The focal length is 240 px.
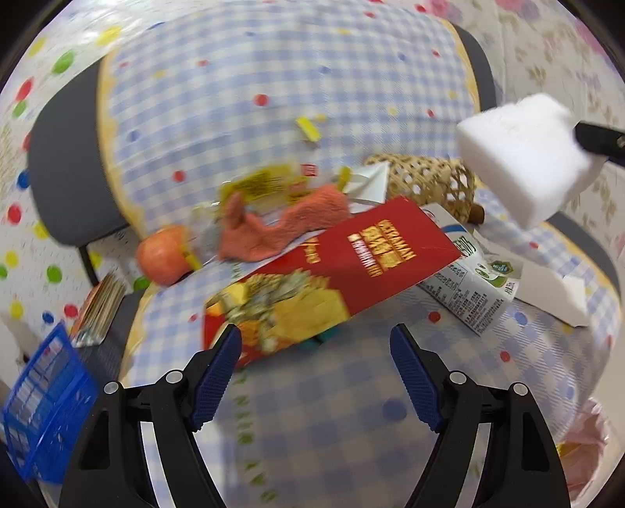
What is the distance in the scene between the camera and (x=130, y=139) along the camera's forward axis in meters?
0.191

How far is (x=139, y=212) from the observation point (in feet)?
0.800

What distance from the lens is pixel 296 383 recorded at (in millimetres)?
141

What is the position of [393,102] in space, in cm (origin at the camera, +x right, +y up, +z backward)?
(10.9, 22.6, -26.4)

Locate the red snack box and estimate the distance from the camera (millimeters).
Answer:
(343, 269), 163 millimeters

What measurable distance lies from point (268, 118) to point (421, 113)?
0.225 meters

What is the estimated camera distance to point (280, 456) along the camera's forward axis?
0.349 feet

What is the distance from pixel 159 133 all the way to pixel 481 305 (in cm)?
34.5

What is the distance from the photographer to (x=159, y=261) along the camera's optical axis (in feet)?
0.752

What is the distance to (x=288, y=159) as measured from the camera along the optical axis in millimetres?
269

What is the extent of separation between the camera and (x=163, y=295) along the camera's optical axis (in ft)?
0.801

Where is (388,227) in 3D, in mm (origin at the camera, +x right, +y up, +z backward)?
(54, 28, -170)

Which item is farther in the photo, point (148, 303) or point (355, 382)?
point (148, 303)

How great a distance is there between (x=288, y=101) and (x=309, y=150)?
68 mm

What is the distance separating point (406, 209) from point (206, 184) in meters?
0.219

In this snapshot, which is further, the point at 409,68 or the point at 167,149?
the point at 409,68

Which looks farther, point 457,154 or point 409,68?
point 457,154

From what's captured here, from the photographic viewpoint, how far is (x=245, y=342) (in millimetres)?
159
